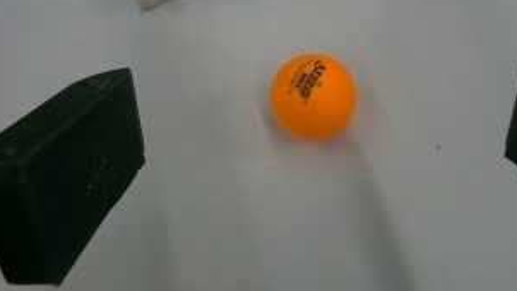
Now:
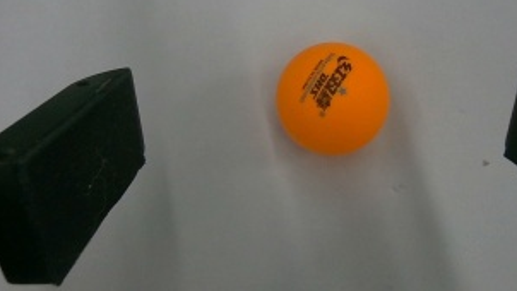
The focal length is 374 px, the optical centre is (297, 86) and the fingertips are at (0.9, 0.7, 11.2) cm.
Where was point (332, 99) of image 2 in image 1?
[311, 91]
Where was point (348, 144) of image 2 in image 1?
[326, 127]
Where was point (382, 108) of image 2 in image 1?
[351, 99]
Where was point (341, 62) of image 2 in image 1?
[317, 64]
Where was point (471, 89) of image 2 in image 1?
[425, 91]
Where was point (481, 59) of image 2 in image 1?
[432, 68]
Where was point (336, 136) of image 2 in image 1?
[316, 119]
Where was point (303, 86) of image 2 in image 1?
[290, 83]
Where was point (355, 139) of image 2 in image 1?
[331, 122]
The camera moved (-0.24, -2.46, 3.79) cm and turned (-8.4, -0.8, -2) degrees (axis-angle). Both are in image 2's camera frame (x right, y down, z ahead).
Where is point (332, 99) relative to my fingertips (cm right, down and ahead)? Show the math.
Same point in image 1: (311, 91)
Lens distortion: small
Without the rotation = (311, 91) rotated by (8.4, 0.8, 2) degrees = (317, 36)
Shift in y = 36 - 99 = -63 px
Pixels from centre = 36 - 86 = -50 px
Depth = (focal length * move down - pixels from centre * move ahead) / shift = (374 * (-2.46) - (-50) * 3.79) / (-63) = (-920.04 - (-189.5)) / (-63) = -730.54 / (-63) = 11.6 cm
Right of the camera = (x - centre x) * depth / focal length = (332 - 297) * 11.6 / 374 = 1.1 cm
Down from the camera = (y - centre y) * depth / focal length = (99 - 86) * 11.6 / 374 = 0.4 cm
Offset = (right, down, depth) - fingertips = (1.1, 0.4, 11.6) - (0.9, 0.7, 11.2) = (0.2, -0.3, 0.4) cm
Between the fingers? yes
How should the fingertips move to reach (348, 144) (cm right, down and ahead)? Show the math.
Same point in image 1: (326, 127)
Lens distortion: small
Without the rotation = (326, 127) rotated by (8.4, 0.8, 2) degrees = (331, 73)
Shift in y = 73 - 144 = -71 px
Pixels from centre = 73 - 86 = -13 px
Depth = (focal length * move down - pixels from centre * move ahead) / shift = (374 * (-2.46) - (-13) * 3.79) / (-71) = (-920.04 - (-49.27)) / (-71) = -870.77 / (-71) = 12.3 cm
Right of the camera = (x - centre x) * depth / focal length = (348 - 297) * 12.3 / 374 = 1.7 cm
Down from the camera = (y - centre y) * depth / focal length = (144 - 86) * 12.3 / 374 = 1.9 cm
Offset = (right, down, depth) - fingertips = (1.7, 1.9, 12.3) - (0.9, 0.7, 11.2) = (0.8, 1.2, 1.1) cm
Between the fingers? maybe
